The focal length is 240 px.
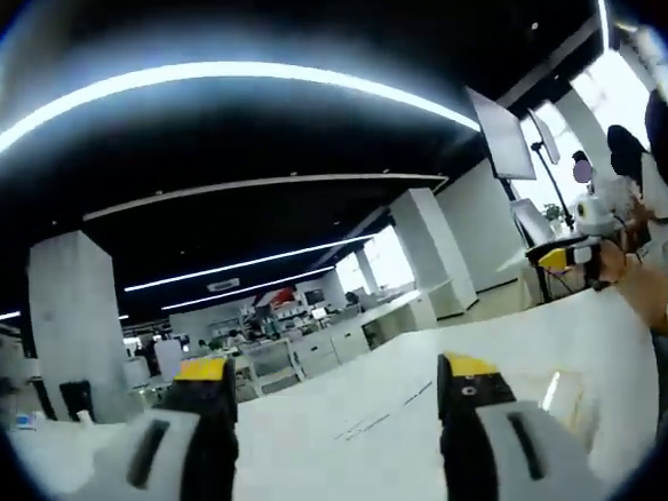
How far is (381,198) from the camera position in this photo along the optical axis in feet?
15.62

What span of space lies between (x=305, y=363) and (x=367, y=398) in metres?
1.81

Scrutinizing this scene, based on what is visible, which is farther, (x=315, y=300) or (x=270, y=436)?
(x=315, y=300)

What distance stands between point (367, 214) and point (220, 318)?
13.779 ft

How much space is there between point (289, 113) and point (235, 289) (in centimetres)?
424.7

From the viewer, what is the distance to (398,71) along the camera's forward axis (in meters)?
1.84

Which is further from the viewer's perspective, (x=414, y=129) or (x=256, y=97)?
(x=414, y=129)

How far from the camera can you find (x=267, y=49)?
4.079 feet

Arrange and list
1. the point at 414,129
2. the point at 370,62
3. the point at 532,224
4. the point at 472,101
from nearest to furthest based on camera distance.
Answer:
the point at 472,101 < the point at 532,224 < the point at 370,62 < the point at 414,129

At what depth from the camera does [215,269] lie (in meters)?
4.34

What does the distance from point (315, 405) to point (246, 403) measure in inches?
15.07

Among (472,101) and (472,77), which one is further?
(472,77)

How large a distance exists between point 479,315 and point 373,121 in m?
3.26

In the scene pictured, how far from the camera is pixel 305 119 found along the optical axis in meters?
2.21

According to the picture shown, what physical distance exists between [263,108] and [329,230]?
3443 millimetres

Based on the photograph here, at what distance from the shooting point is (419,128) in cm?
295.3

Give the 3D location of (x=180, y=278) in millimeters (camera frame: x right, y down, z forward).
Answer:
(-2961, 549, 3958)

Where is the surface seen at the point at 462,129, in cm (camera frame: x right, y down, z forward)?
(214.3, -199.5, 323.7)

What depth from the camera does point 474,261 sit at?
466.7 cm

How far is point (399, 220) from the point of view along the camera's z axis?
4.89 meters

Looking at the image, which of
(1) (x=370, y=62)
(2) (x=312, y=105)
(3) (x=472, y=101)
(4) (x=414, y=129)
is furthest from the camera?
(4) (x=414, y=129)

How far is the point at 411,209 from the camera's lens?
456.8 centimetres

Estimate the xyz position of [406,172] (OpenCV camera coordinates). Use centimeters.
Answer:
(129.3, -139.0, 400.8)
